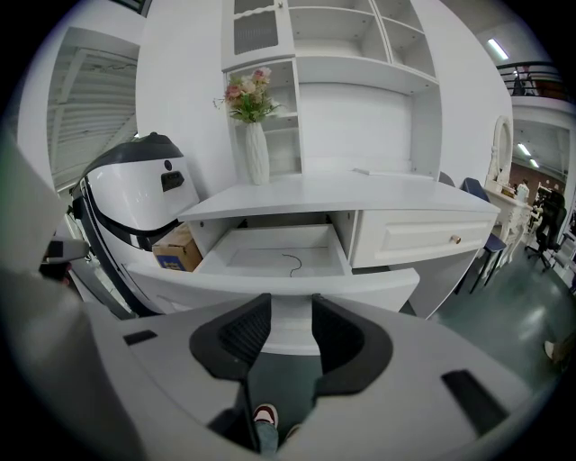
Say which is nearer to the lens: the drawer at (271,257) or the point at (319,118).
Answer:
The drawer at (271,257)
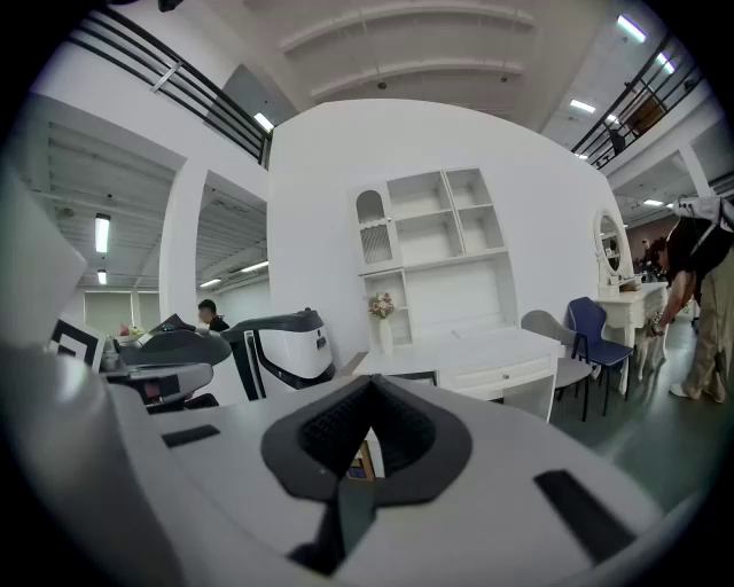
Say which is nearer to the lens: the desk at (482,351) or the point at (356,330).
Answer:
The desk at (482,351)
